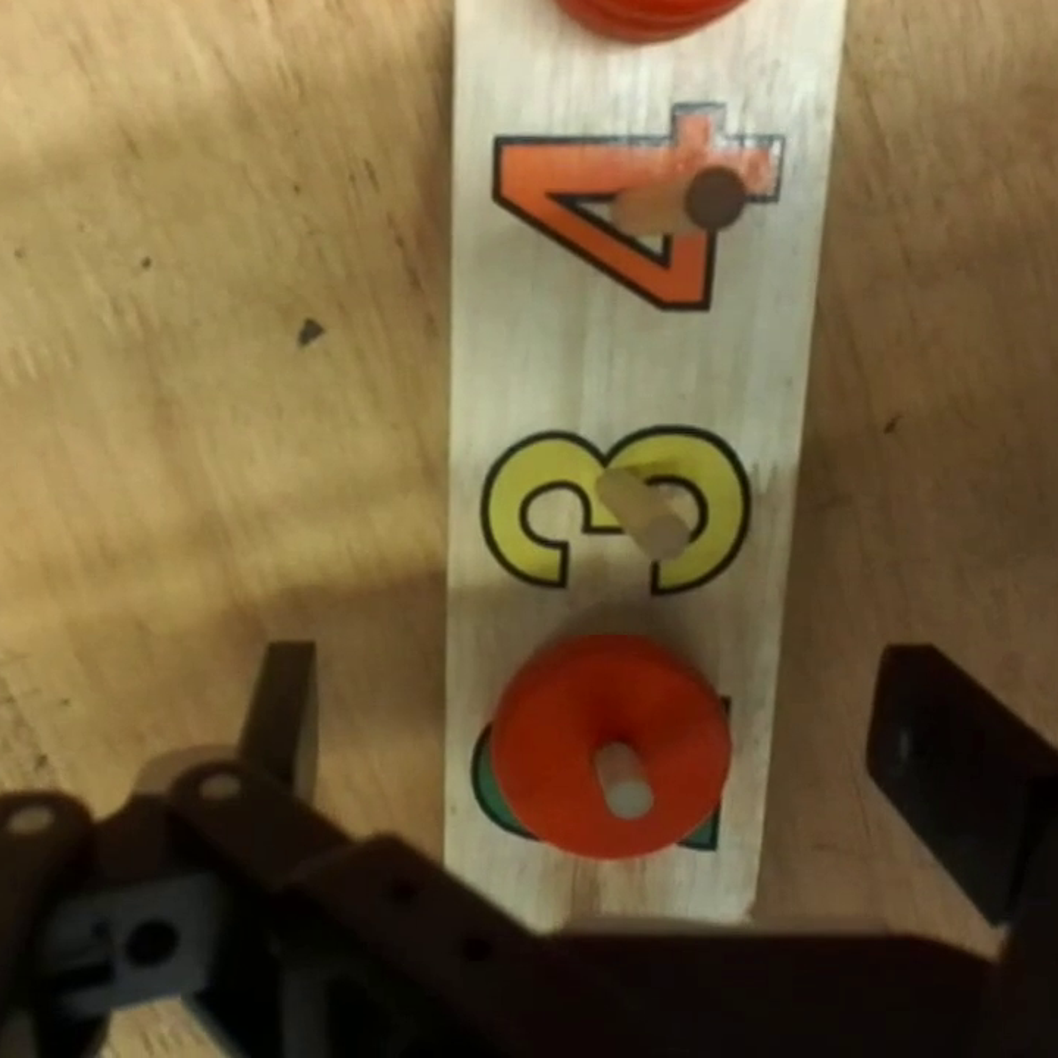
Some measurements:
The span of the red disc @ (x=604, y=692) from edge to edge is 0.04 m.
